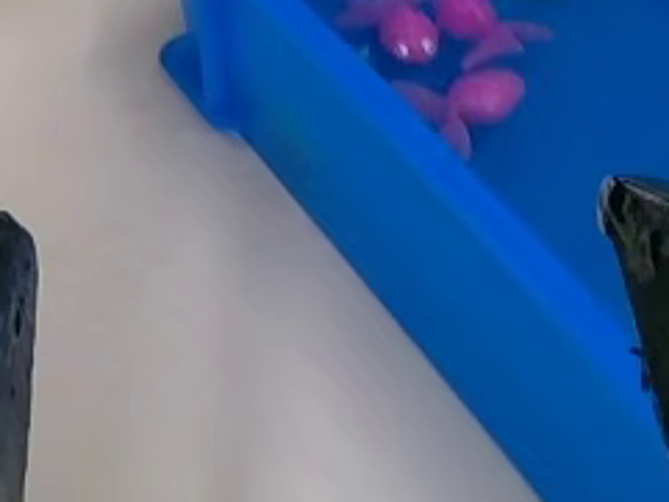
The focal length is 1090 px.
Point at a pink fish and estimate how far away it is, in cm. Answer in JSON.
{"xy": [392, 12], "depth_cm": 34.6}
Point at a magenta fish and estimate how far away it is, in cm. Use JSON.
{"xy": [467, 18], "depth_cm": 34.1}
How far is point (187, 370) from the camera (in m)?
0.29
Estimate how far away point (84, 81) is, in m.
0.37
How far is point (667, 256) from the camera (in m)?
0.09
